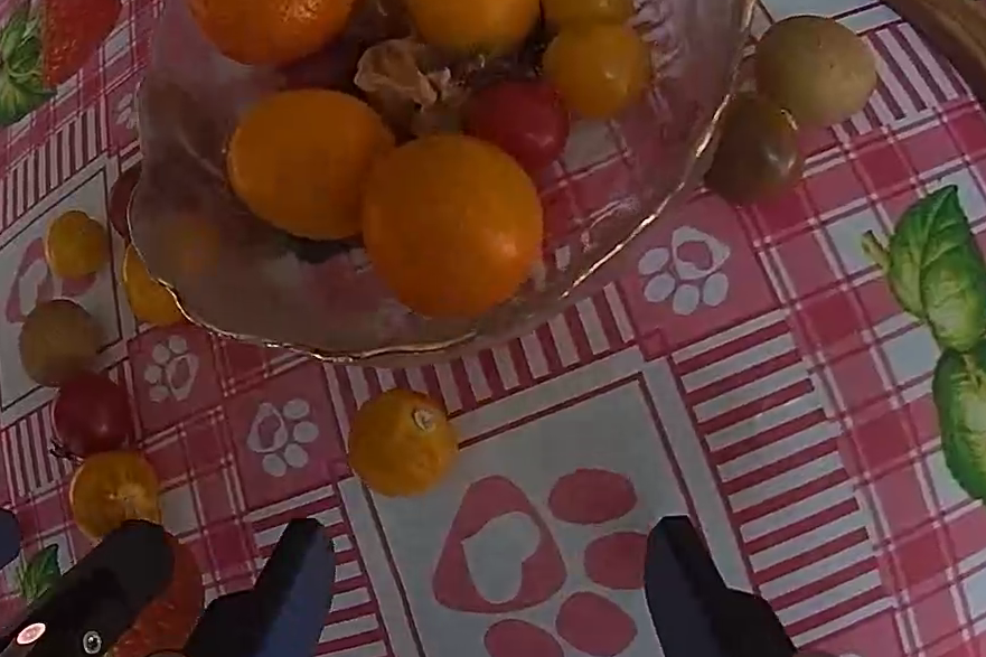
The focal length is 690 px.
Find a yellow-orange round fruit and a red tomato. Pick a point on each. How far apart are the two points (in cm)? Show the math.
Yellow-orange round fruit: at (450, 214), depth ≈ 11.5 cm
Red tomato: at (518, 119), depth ≈ 13.0 cm
Difference across the image ≈ 2.6 cm
Depth difference = 13.0 − 11.5 = 1.5 cm
Total distance = √(difference across the image² + depth difference²) = √(2.6² + 1.5²) = 3.0 cm
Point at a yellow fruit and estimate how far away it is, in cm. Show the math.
Location: (401, 437)
Edge pixels: (363, 405), (438, 480)
Apparent span = √((438 − 363)² + (480 − 405)²) = 106 px
Physical span ≈ 2.0 cm
Depth = focal length × physical span / apparent span = 690 × 2.0 / 106 = 13.0 cm
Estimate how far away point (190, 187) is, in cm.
13.4
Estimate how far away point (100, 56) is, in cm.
20.3
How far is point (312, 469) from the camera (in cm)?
15.1
